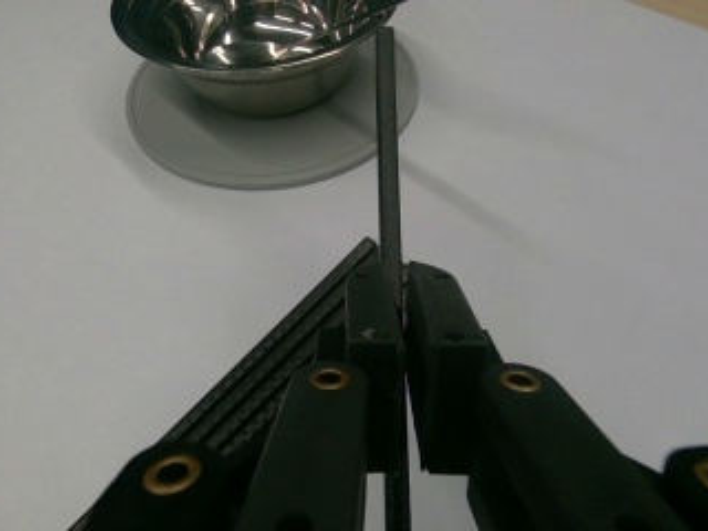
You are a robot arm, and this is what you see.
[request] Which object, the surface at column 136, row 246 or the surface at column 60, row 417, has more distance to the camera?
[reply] the surface at column 136, row 246
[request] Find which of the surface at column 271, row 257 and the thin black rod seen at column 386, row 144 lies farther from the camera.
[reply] the surface at column 271, row 257
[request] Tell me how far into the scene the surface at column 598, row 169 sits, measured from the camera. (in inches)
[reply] 9.2 inches
